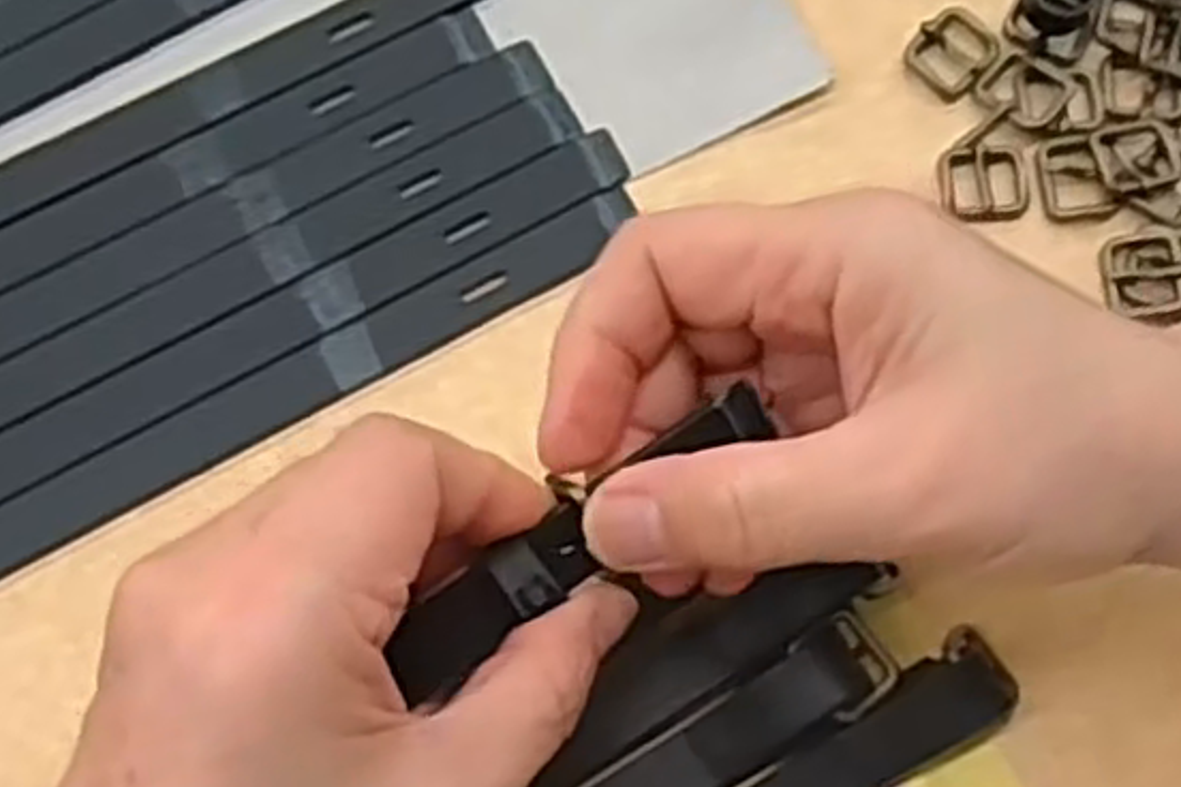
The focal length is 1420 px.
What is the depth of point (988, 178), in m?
0.361
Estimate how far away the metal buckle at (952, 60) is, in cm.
37.2
